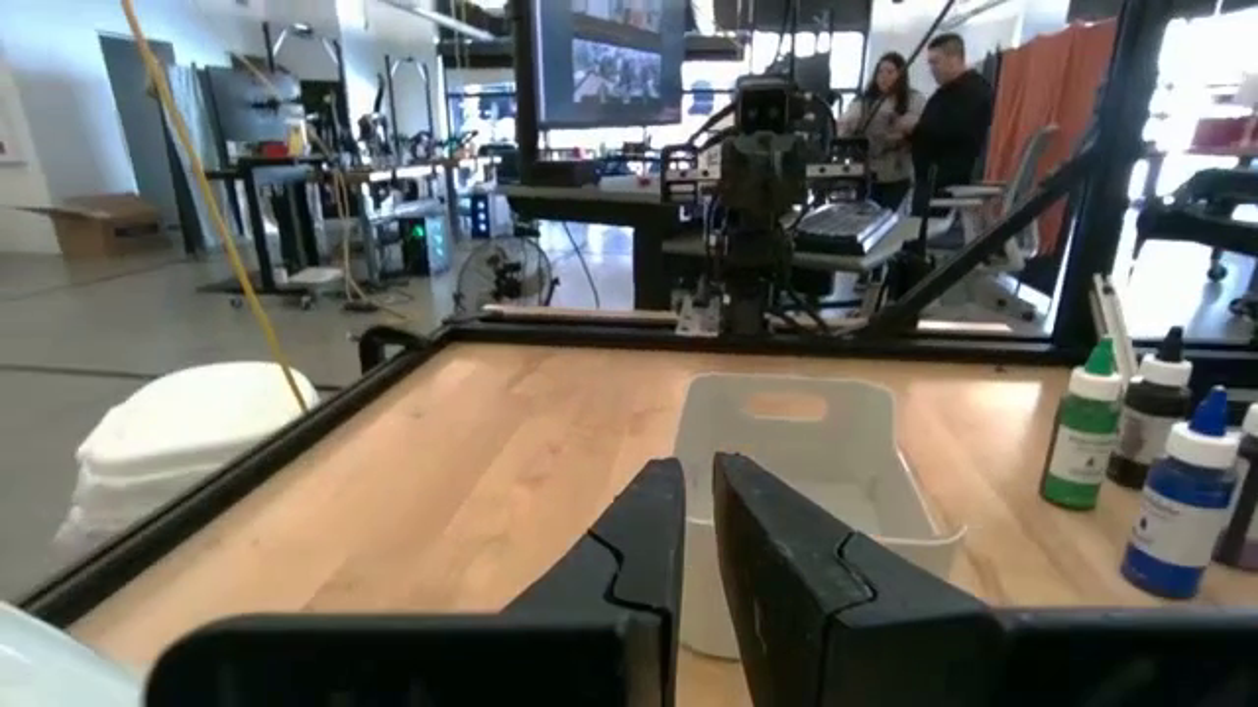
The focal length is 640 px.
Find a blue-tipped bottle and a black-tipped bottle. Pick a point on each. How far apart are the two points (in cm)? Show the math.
Blue-tipped bottle: pixel (1190, 484), depth ~ 33.3 cm
Black-tipped bottle: pixel (1160, 399), depth ~ 43.7 cm
Offset in the image plane ~ 8.1 cm
Depth offset = 43.7 - 33.3 = 10.4 cm
Straight-line distance = sqrt(offset in the image plane**2 + depth offset**2) = sqrt(8.1**2 + 10.4**2) = 13.2 cm
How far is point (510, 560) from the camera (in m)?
0.395
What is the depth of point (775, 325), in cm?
77.8
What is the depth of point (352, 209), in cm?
425.6
